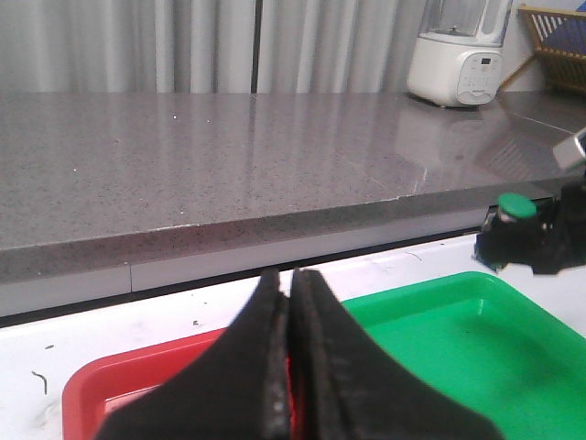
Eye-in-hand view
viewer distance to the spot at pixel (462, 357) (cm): 49
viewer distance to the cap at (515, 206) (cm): 45
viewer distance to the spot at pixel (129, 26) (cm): 103
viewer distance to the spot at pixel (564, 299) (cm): 61
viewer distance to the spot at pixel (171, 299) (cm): 55
